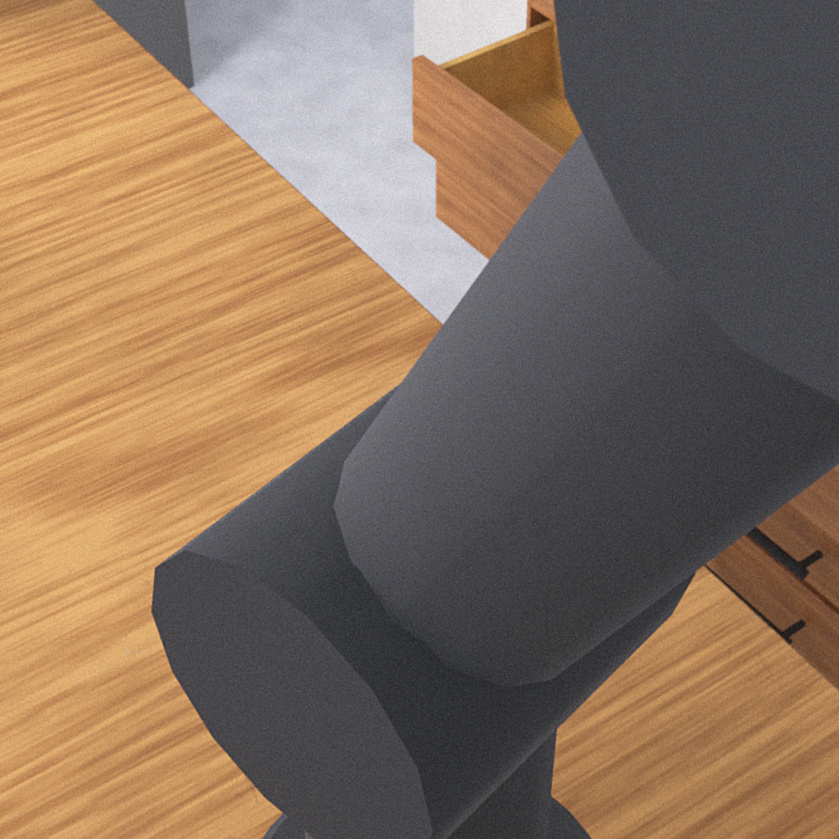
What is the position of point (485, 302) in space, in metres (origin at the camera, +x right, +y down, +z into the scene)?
(0.012, -0.021, 0.298)

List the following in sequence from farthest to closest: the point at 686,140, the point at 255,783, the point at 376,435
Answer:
1. the point at 255,783
2. the point at 376,435
3. the point at 686,140

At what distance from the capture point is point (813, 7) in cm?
18.4

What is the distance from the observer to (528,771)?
43.1cm

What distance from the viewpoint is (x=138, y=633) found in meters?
0.652

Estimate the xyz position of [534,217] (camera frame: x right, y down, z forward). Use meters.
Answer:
(0.020, -0.035, 0.288)

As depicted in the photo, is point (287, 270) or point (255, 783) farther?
point (287, 270)

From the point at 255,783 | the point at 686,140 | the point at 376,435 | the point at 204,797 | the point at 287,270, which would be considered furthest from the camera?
the point at 287,270

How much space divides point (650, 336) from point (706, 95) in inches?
2.34

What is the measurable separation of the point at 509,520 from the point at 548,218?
2.48 inches

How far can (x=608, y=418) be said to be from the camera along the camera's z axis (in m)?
0.273

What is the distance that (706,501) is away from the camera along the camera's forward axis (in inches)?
11.18

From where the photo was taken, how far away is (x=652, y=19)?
201 millimetres

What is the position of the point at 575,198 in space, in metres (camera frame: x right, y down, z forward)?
(0.025, -0.036, 0.265)

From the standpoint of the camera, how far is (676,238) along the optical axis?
0.715 ft

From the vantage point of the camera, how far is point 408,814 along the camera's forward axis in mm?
373

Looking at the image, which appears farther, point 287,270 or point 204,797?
point 287,270

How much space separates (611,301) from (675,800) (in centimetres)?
37.6

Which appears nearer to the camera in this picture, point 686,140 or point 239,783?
point 686,140

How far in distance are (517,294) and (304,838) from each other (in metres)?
0.309

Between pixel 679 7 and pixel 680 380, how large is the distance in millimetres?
75

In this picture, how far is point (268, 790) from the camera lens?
42.4 centimetres

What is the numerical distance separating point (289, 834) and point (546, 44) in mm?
1152
